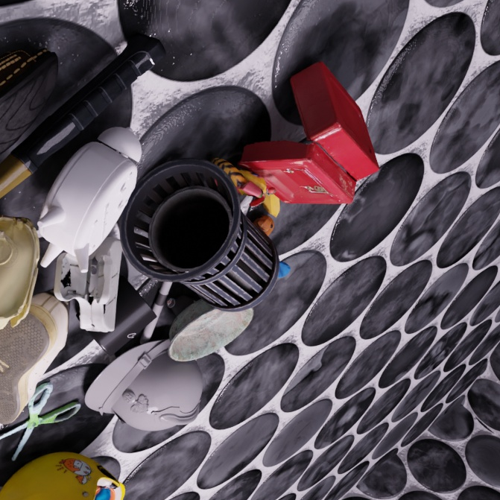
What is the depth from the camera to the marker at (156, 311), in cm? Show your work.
Edges: (167, 281), (144, 343)
Actual size across the line of sight ≈ 10.6 cm
Apparent size = √((167 - 144)² + (343 - 281)²) = 66 px
Focal length ≈ 680 px
Depth = focal length × actual size / apparent size = 680 × 10.6 / 66 = 109.2 cm
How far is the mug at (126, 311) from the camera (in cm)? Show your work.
Edges: (140, 293), (101, 347)
Actual size across the line of sight ≈ 9.6 cm
Apparent size = √((140 - 101)² + (347 - 293)²) = 67 px
Depth = focal length × actual size / apparent size = 680 × 9.6 / 67 = 97.4 cm
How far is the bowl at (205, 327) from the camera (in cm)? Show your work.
Edges: (170, 327), (247, 327)
Actual size across the line of sight ≈ 12.5 cm
Apparent size = 247 - 170 = 77 px
Depth = focal length × actual size / apparent size = 680 × 12.5 / 77 = 110.4 cm
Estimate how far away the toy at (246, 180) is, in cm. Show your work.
Edges: (213, 159), (279, 209)
Actual size across the line of sight ≈ 11.8 cm
Apparent size = √((279 - 213)² + (209 - 159)²) = 83 px
Depth = focal length × actual size / apparent size = 680 × 11.8 / 83 = 96.7 cm
